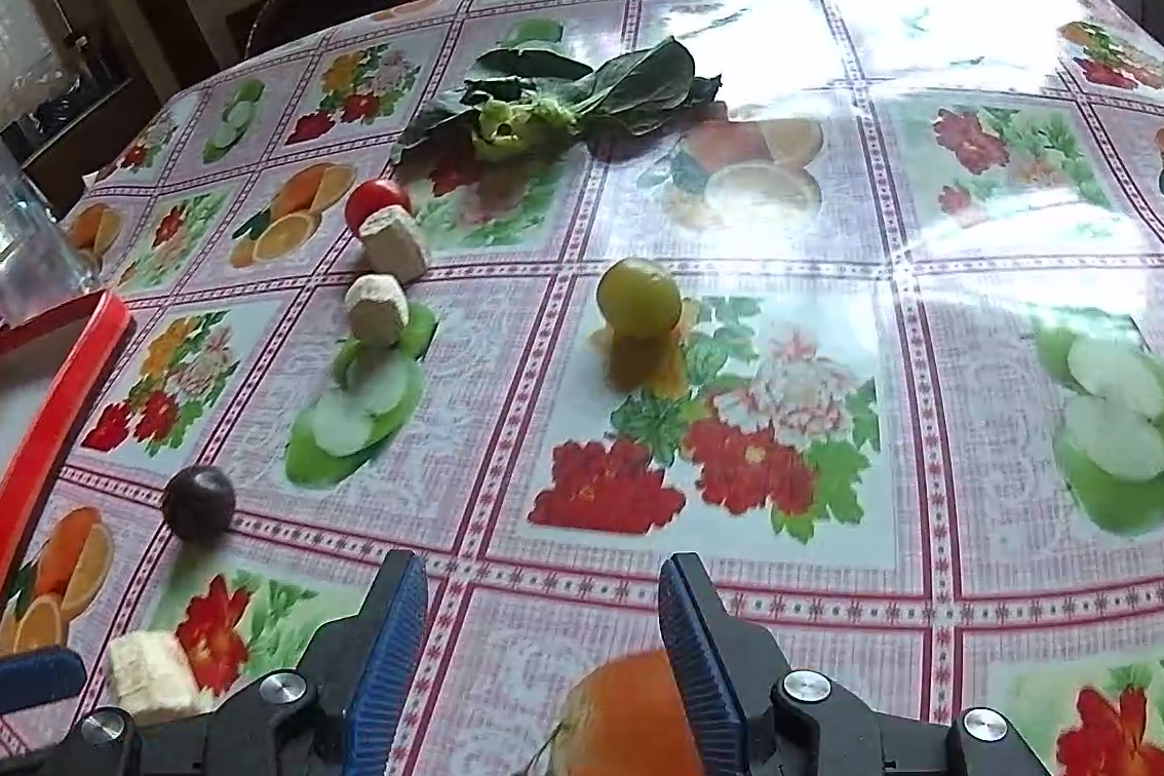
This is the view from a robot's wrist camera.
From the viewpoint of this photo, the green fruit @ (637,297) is 19.0 centimetres away.
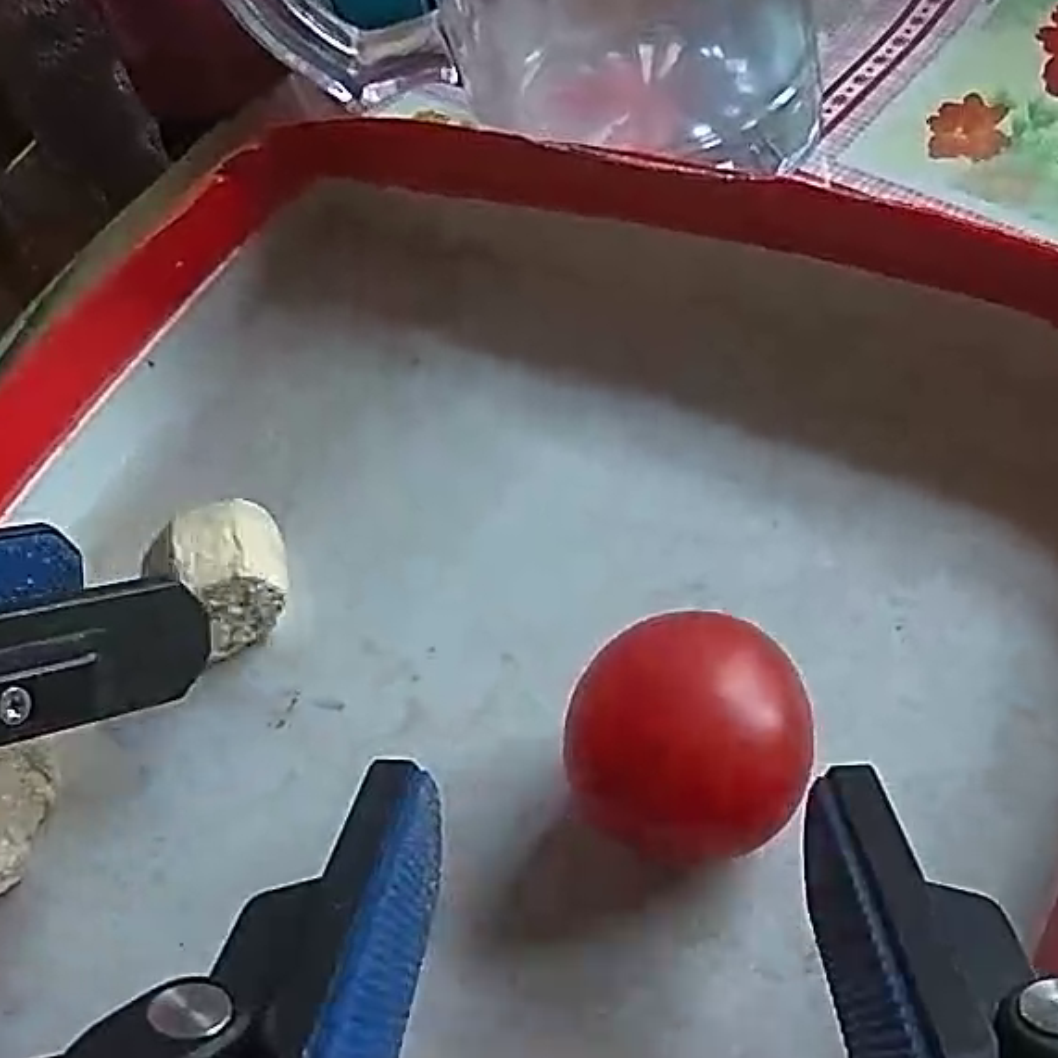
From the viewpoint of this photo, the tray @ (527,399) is 20.7 centimetres away.
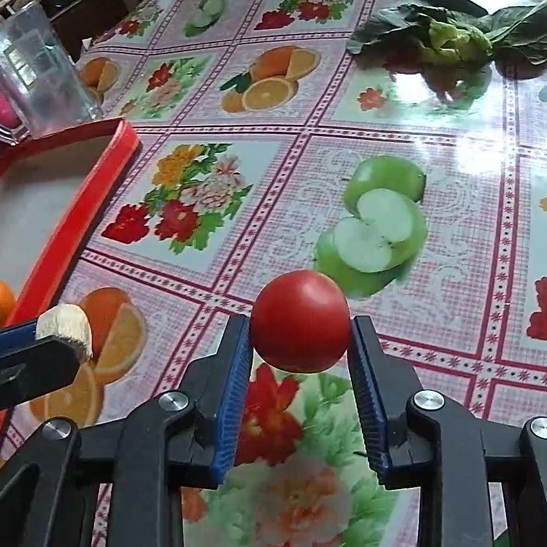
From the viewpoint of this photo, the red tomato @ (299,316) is 10.9 centimetres away.
